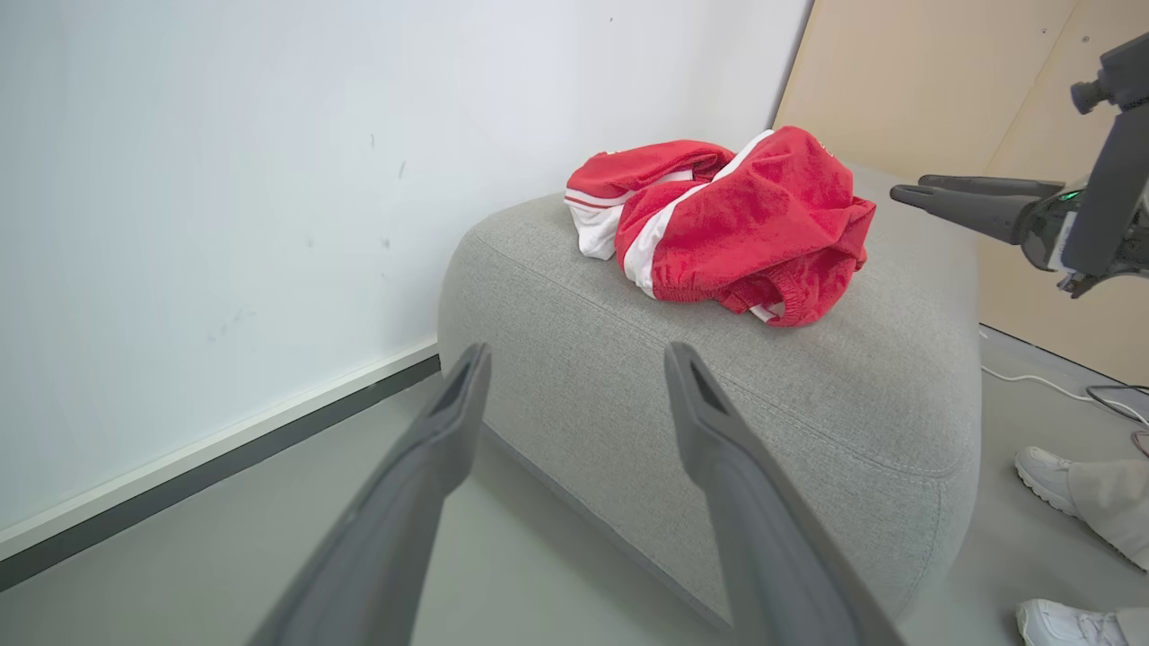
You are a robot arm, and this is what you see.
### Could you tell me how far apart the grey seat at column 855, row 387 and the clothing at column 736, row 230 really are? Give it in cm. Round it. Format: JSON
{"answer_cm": 16}

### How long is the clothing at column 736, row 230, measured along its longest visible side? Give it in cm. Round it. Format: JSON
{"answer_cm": 26}

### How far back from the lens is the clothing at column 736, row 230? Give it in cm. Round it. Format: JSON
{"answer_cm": 35}

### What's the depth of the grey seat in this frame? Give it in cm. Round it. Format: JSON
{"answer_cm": 33}

